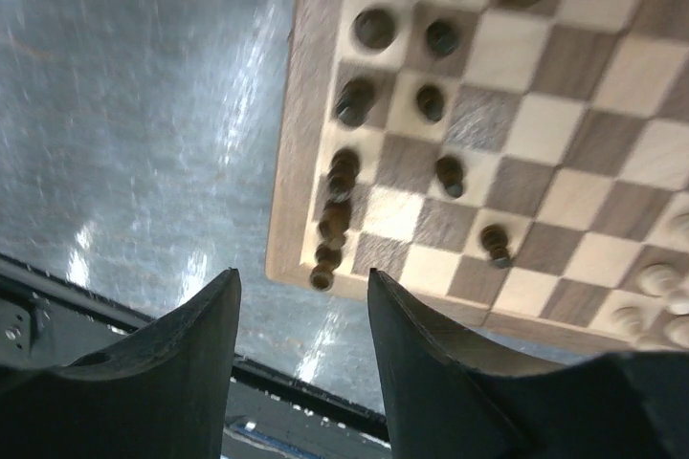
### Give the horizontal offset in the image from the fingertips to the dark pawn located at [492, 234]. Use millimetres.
Roughly 101 millimetres right for the dark pawn located at [492, 234].

